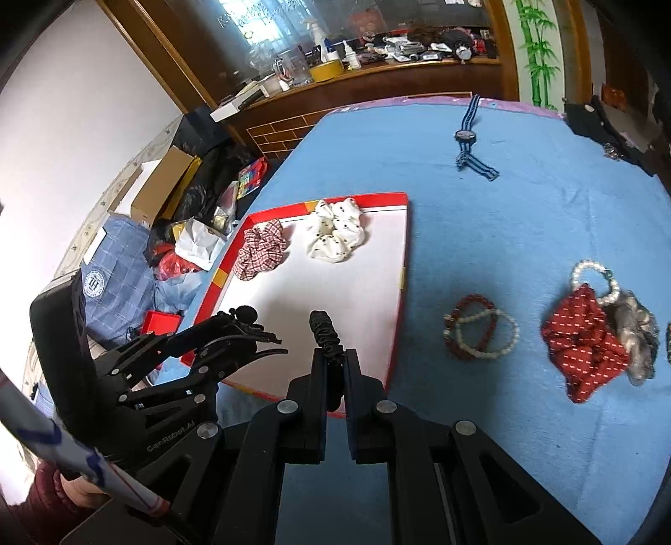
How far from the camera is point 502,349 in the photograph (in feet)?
0.634

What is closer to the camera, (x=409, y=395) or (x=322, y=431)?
(x=322, y=431)

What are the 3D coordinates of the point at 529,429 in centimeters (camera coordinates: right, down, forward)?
(17.0, 12.0, 14.6)

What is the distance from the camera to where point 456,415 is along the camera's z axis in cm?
18.3

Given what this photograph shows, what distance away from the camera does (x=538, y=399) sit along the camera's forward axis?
15.6 centimetres

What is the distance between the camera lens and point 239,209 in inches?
40.46

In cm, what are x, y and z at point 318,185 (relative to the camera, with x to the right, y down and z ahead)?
(-2.3, -18.2, 42.3)

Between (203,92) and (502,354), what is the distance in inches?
56.32

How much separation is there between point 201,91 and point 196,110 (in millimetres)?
123

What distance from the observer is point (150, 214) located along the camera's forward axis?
0.802 metres

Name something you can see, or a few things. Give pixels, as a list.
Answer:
- upright black scrunchie band [325,335]

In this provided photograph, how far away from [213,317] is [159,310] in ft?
3.240

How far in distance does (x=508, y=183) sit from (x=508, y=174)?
24 millimetres

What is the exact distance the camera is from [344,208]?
299 millimetres

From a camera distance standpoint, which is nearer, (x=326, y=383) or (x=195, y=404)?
(x=326, y=383)

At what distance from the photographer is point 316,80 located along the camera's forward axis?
62.8 cm

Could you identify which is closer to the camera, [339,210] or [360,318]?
[360,318]

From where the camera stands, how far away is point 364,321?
0.259 meters
